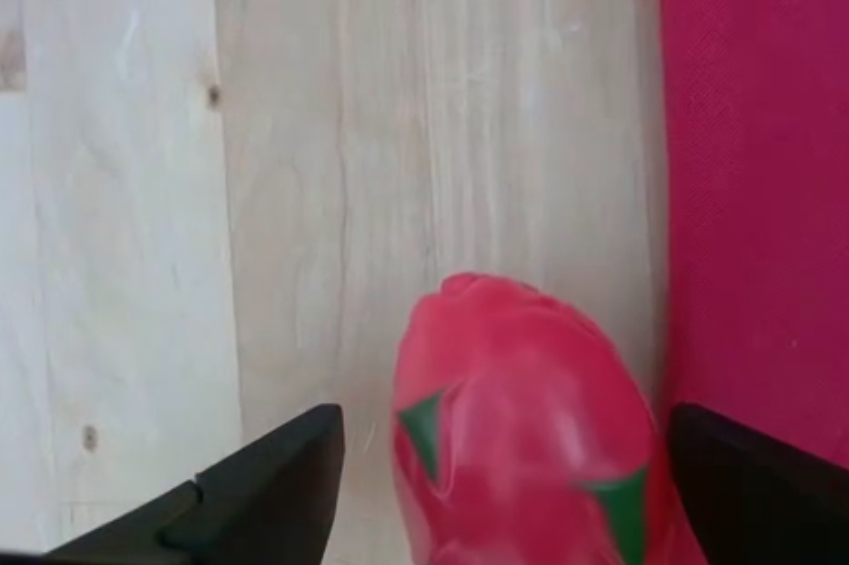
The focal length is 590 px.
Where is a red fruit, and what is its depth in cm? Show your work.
Pixel: (526, 433)
Endpoints: (395, 464), (653, 464)
Span in the image = 653 − 395 = 258 px
True span ≈ 4.1 cm
Depth = focal length × true span / span in the image = 590 × 4.1 / 258 = 9.4 cm
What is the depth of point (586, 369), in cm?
9.1
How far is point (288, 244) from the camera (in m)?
0.131
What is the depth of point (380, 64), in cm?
12.9
